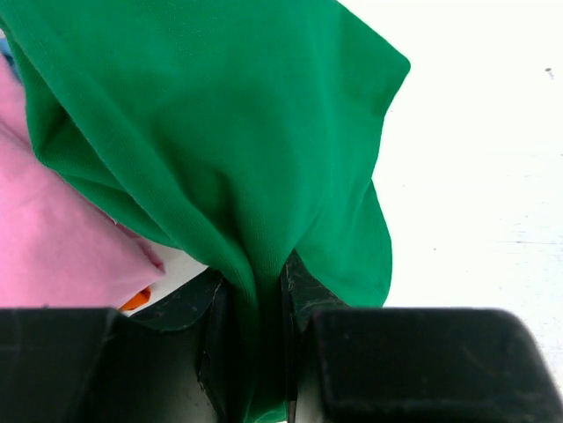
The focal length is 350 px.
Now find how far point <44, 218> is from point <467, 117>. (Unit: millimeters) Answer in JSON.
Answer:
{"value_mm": 316}
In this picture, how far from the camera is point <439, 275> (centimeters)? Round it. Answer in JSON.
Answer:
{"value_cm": 30}
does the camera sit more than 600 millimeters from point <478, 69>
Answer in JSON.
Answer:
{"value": false}
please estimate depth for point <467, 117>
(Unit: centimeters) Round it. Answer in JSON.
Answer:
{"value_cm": 28}
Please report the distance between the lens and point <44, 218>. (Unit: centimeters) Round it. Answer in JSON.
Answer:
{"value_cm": 21}
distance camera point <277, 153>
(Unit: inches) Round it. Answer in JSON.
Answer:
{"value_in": 5}
